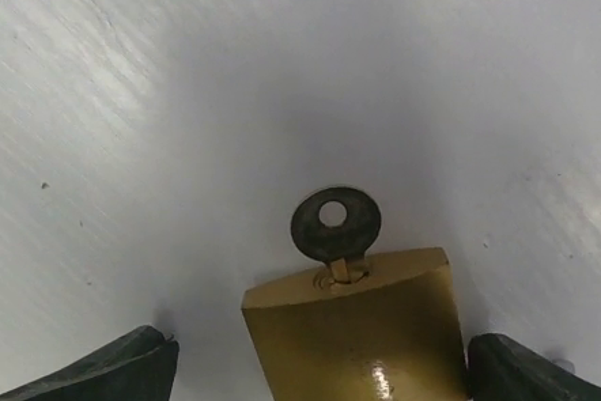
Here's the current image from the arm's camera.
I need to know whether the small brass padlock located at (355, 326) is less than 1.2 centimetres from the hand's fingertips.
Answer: no
